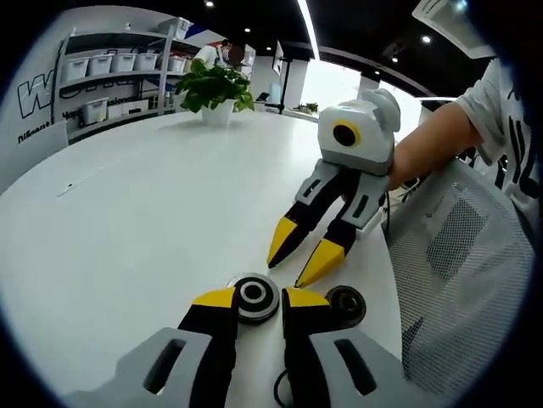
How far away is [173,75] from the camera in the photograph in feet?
5.898

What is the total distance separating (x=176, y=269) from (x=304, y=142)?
2.161ft

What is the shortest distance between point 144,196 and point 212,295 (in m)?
0.220

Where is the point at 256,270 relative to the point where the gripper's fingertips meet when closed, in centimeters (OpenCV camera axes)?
(-1.5, 0.2, 5.0)

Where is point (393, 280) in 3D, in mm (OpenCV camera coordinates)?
(156, 91, 172)

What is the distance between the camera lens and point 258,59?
4.045 meters

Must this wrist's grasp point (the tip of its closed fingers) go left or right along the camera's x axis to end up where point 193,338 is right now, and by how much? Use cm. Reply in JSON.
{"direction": "left", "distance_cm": 3.3}

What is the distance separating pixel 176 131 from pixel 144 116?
85.48 inches

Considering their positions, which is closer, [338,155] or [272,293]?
[272,293]

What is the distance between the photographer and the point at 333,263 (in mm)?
136

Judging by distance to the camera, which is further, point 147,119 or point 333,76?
point 333,76

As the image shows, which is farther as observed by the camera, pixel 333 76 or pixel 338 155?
pixel 333 76

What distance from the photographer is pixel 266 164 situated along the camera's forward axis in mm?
399

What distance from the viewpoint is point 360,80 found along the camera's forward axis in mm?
3725

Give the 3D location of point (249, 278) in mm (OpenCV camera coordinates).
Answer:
(-15, 56, 135)

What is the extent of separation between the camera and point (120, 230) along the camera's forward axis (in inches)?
6.52

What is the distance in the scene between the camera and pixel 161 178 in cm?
27.8

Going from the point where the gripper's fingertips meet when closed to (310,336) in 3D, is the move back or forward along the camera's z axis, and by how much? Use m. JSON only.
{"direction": "back", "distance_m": 0.059}

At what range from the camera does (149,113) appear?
1.766 metres

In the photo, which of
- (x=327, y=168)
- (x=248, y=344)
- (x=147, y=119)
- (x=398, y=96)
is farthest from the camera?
(x=398, y=96)

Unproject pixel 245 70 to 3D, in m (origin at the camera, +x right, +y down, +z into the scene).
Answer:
(-0.576, -3.460, 3.595)

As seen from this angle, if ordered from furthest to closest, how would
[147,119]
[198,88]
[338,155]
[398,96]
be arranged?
1. [398,96]
2. [147,119]
3. [198,88]
4. [338,155]

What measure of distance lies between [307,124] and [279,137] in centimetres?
74.8

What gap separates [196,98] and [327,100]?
4.959 m

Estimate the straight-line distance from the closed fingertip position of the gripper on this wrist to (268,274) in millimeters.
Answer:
50

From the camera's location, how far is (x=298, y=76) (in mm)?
4253
